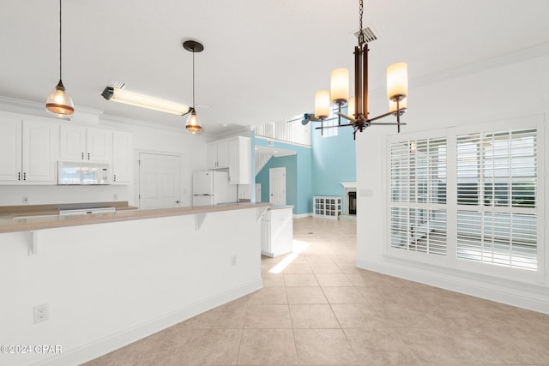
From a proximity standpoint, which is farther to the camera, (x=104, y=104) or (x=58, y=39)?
(x=104, y=104)

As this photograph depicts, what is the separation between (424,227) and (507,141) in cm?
129

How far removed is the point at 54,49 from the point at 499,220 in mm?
4935

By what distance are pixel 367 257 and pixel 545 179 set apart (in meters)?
2.16

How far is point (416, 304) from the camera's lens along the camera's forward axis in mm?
2602

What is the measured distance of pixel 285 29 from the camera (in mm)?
2105

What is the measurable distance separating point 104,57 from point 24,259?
2.05m

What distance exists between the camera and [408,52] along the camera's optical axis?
2502mm

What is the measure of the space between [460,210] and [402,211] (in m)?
0.63

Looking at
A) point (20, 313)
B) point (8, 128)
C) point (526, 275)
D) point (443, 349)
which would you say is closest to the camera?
point (20, 313)

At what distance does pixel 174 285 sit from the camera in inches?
91.0

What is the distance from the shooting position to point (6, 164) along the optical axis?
11.0 feet

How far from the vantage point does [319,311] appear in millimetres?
2473

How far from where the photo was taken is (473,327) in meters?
2.20

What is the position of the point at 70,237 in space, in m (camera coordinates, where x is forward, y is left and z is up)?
(1.77, 1.50, -0.40)

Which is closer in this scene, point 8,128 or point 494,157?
point 494,157

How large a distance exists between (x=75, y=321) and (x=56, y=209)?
3.04 m

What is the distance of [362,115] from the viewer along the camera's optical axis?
1.79 meters

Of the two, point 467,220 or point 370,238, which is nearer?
point 467,220

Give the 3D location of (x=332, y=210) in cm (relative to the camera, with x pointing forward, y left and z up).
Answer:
(905, -217, -103)

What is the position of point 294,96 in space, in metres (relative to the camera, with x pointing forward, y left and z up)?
(3.63, -0.30, 1.30)

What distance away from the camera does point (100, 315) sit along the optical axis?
1.89 meters

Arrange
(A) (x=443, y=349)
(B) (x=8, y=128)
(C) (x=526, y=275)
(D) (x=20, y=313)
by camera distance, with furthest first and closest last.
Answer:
1. (B) (x=8, y=128)
2. (C) (x=526, y=275)
3. (A) (x=443, y=349)
4. (D) (x=20, y=313)
